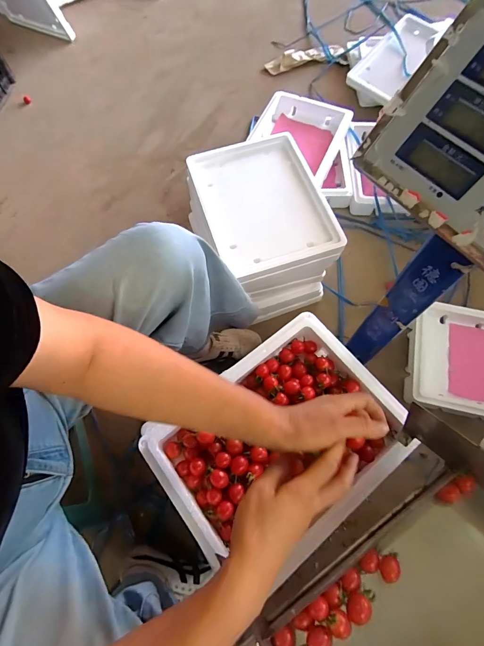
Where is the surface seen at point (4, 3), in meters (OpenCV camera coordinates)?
(-0.960, -1.290, 1.343)

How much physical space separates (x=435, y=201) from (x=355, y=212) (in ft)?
2.578

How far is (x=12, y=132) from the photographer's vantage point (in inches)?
46.92

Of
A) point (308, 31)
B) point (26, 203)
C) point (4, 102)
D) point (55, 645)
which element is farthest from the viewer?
point (308, 31)

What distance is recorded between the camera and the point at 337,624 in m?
0.353

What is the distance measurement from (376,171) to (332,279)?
64.9cm

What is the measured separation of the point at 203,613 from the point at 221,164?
31.63 inches

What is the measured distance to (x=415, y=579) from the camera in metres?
0.708

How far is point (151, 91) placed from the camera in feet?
4.138

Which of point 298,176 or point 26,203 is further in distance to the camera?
point 26,203

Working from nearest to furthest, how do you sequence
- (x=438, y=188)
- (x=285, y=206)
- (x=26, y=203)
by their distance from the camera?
(x=438, y=188), (x=285, y=206), (x=26, y=203)

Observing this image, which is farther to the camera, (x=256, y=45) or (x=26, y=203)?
(x=256, y=45)

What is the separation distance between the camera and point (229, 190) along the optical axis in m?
0.775

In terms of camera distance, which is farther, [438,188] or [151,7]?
[151,7]

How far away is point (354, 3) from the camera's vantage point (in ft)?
4.569

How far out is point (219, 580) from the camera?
0.275 metres

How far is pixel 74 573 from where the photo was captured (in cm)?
40.8

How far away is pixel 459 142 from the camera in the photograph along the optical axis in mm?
278

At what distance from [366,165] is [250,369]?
331 mm

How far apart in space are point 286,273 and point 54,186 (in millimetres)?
887

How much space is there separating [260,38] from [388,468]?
1.684 metres

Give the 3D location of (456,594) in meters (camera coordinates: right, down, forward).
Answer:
(0.416, 0.525, 0.644)

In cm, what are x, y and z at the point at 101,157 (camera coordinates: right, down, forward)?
(-48.4, -57.0, 114.7)
